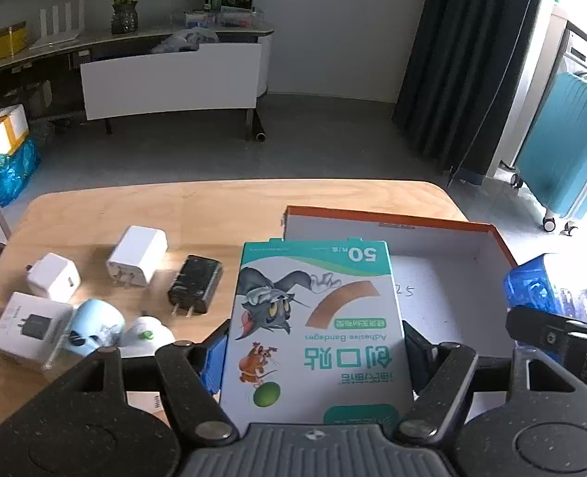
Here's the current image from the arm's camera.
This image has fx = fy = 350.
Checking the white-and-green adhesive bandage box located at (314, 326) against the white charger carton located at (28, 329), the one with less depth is the white-and-green adhesive bandage box.
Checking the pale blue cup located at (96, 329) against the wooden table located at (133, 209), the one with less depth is the pale blue cup.
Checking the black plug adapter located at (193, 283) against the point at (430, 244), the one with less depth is the black plug adapter located at (193, 283).
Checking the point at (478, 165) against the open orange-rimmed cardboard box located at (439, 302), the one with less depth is the open orange-rimmed cardboard box located at (439, 302).
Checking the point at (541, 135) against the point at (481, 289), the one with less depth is the point at (481, 289).
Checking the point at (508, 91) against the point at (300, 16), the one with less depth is the point at (508, 91).
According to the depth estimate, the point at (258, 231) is 0.35 metres from the camera.
